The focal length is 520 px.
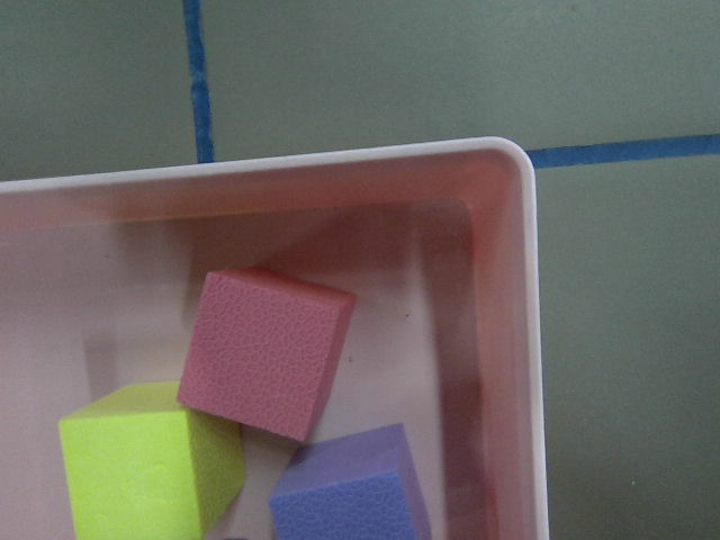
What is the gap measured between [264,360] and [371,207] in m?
0.10

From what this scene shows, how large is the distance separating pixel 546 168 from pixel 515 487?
6.21 inches

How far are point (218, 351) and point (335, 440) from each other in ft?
0.30

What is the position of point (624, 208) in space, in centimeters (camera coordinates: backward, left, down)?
(-26.9, -13.6, -3.1)

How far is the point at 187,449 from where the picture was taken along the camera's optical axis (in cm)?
23.8

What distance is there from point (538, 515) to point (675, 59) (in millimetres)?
231

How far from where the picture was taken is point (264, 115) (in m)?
0.29

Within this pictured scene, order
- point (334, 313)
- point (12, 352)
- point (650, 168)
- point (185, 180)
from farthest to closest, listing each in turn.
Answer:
point (12, 352) → point (650, 168) → point (334, 313) → point (185, 180)

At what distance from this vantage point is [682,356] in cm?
27.0

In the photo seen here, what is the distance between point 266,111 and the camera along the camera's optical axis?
28.8 cm

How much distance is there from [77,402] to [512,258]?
10.37 inches

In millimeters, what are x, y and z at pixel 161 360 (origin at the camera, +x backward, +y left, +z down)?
(-299, 115, 53)

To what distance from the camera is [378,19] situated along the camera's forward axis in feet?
0.91

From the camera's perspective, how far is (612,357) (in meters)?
0.27

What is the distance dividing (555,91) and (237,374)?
0.21 m

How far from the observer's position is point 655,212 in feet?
0.88

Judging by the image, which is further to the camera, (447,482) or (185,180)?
(447,482)

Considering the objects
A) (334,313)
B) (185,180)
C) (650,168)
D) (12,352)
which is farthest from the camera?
(12,352)

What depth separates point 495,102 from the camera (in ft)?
0.90

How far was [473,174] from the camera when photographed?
0.703 feet

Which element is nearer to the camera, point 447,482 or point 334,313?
point 334,313

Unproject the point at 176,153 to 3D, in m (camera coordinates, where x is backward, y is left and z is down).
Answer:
(-0.294, 0.105, -0.065)

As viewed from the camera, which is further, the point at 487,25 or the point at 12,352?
the point at 12,352
